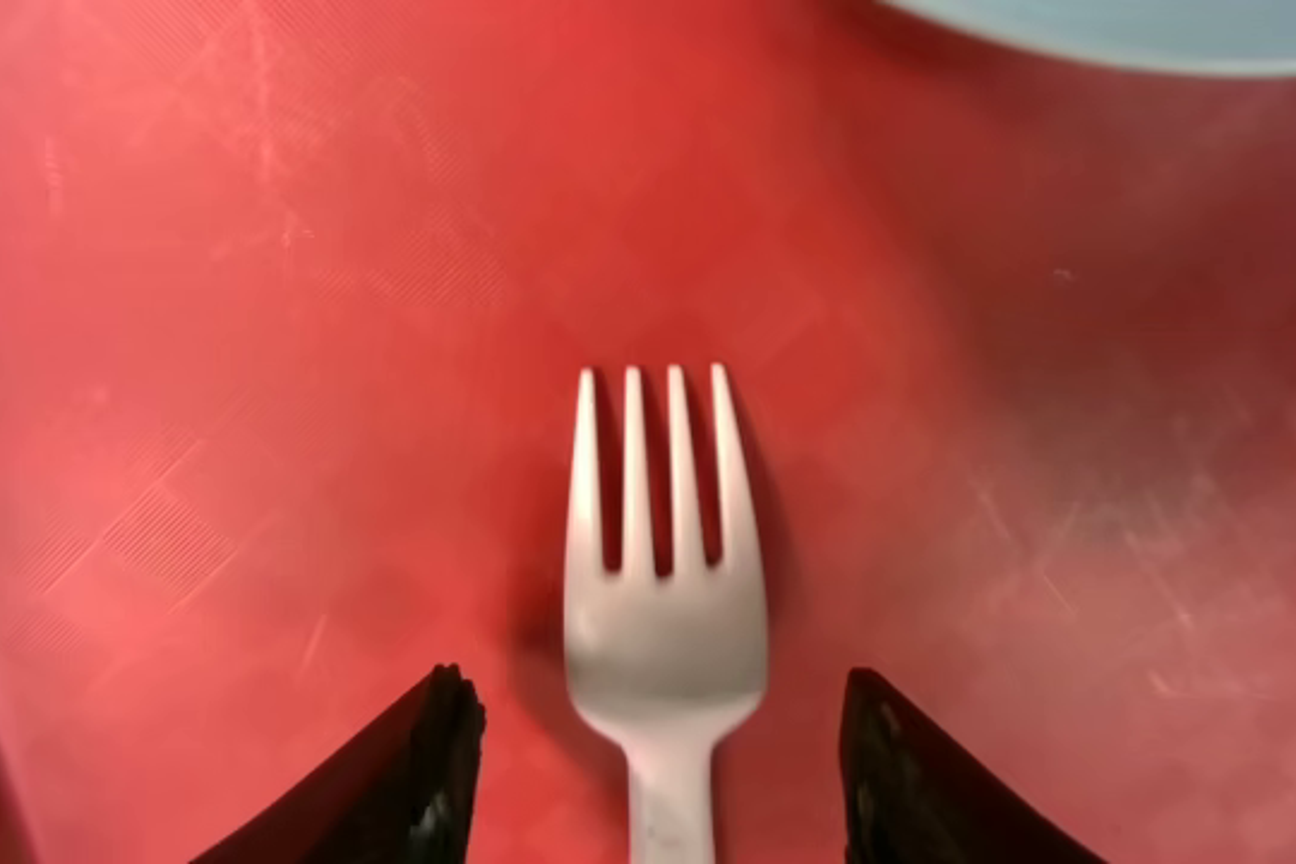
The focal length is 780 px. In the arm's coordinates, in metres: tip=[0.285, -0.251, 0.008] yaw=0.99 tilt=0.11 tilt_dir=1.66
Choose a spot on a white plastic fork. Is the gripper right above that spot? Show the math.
White plastic fork: at (663, 634)
Where the gripper would land: (649, 673)
Offset right in the image: about 0.001 m
Offset up in the image: about 0.006 m
Image right, in the arm's axes = (cos(yaw), sin(yaw)) = (cos(0.99), sin(0.99)) = (0.549, 0.836)
Image up, in the arm's axes = (-sin(yaw), cos(yaw)) = (-0.836, 0.549)
Move = offset right * image right + offset up * image up = 0.001 * (0.549, 0.836) + 0.006 * (-0.836, 0.549) = (-0.004, 0.004) m
Goal = tip + move = (0.285, -0.251) + (-0.004, 0.004) = (0.281, -0.247) m
Length of the move = sqrt((-0.004)^2 + 0.004^2) = 0.006 m
Lined up (within 0.02 m)? 0.006 < 0.02, so yes
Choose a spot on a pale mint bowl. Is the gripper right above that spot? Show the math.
Pale mint bowl: at (1196, 37)
Where the gripper would land: (649, 673)
Offset right in the image: about 0.056 m
Offset up in the image: about 0.076 m
Image right, in the arm's axes = (cos(yaw), sin(yaw)) = (cos(0.99), sin(0.99)) = (0.549, 0.836)
Image up, in the arm's axes = (-sin(yaw), cos(yaw)) = (-0.836, 0.549)
Move = offset right * image right + offset up * image up = 0.056 * (0.549, 0.836) + 0.076 * (-0.836, 0.549) = (-0.033, 0.089) m
Goal = tip + move = (0.285, -0.251) + (-0.033, 0.089) = (0.252, -0.162) m
Length of the move = sqrt((-0.033)^2 + 0.089^2) = 0.095 m
Lined up (within 0.02 m)? 0.095 >= 0.02, so no
